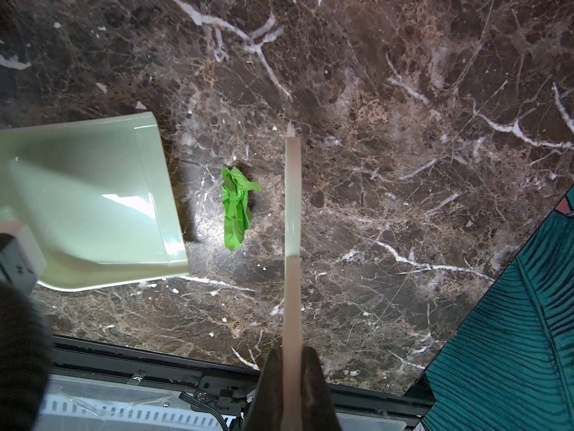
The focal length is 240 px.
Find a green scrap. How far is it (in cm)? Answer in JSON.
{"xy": [238, 186], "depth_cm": 23.2}
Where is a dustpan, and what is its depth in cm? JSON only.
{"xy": [75, 178], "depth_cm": 20.3}
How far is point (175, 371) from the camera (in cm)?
31.6
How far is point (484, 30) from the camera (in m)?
0.214
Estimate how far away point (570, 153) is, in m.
0.275
